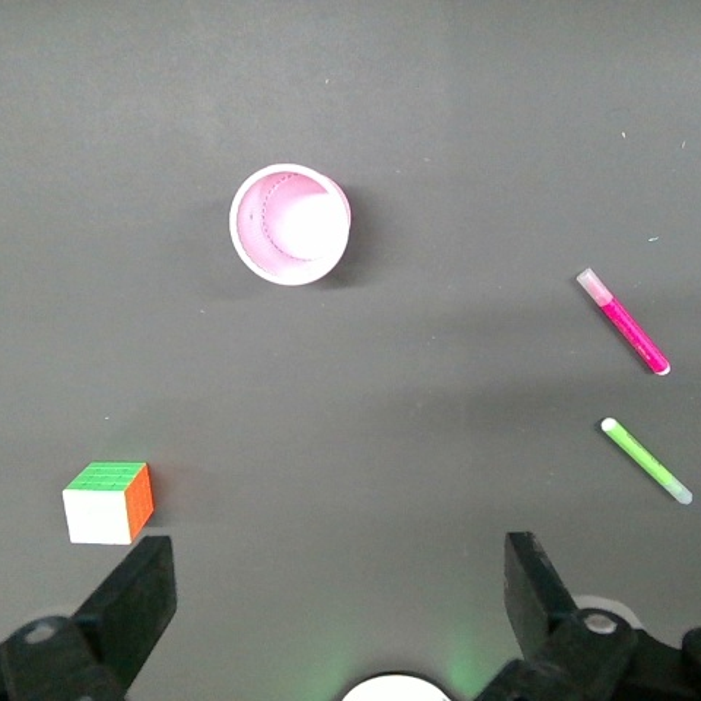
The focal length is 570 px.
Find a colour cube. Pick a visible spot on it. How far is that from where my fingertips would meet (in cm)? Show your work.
Where the fingertips would meet: at (341, 570), depth ≈ 16.4 cm
Colour cube: at (107, 503), depth ≈ 54.4 cm
Ahead = object depth - fingertip depth = 54.4 - 16.4 = 38.0 cm
Right of the fingertips ≈ -25.1 cm
Down from the fingertips ≈ 7.9 cm
Distance = √(ahead² + right² + down²) = √(38.0² + (-25.1)² + 7.9²) = 46.2 cm
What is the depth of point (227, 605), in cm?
65.0
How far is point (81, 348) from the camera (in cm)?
55.8
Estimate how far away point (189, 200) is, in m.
0.514
